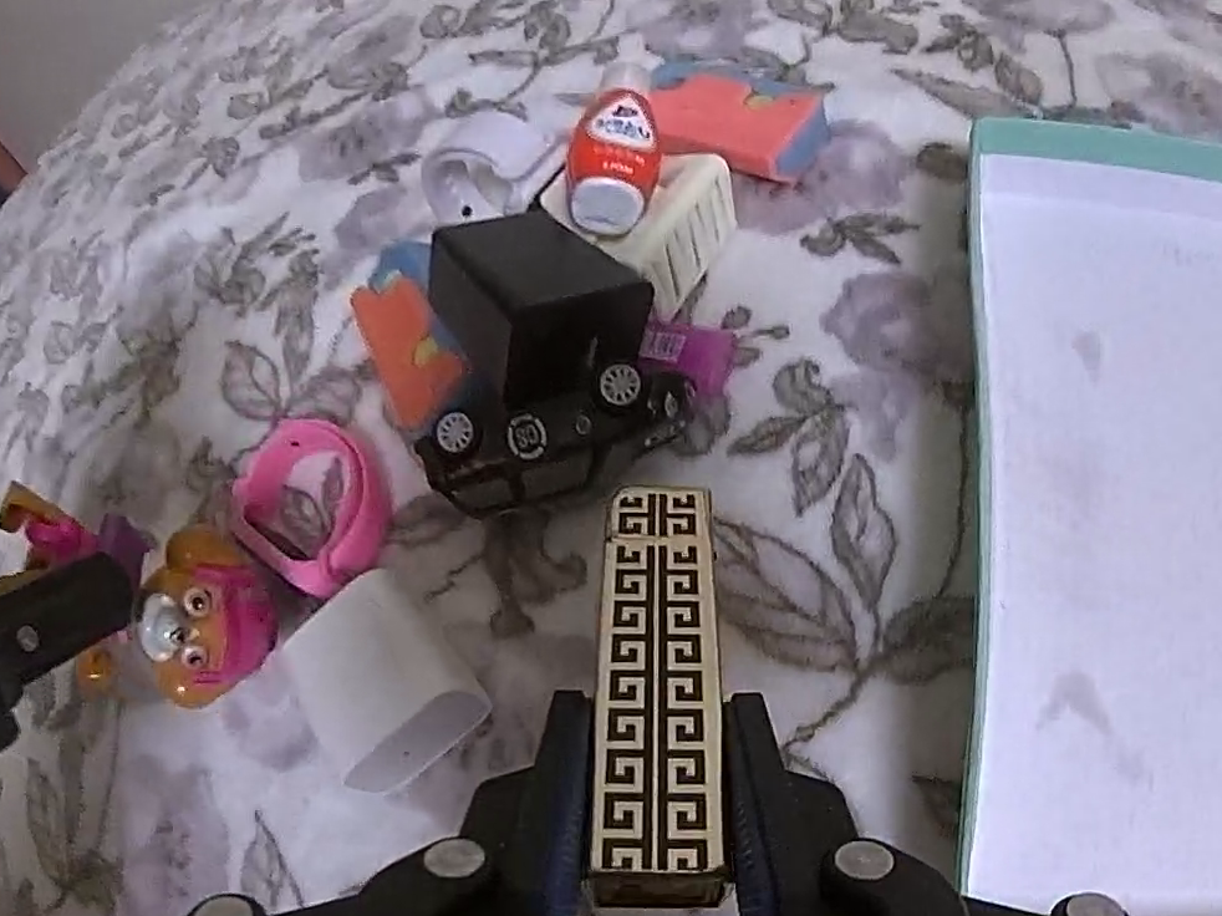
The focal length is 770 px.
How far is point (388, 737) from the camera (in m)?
0.170
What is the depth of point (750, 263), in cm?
22.8
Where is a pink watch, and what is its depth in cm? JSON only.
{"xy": [354, 543], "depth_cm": 20.7}
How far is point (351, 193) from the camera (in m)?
0.303
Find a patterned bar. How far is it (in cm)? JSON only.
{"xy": [657, 712], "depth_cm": 11.2}
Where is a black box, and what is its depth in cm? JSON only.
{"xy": [540, 308], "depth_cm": 17.2}
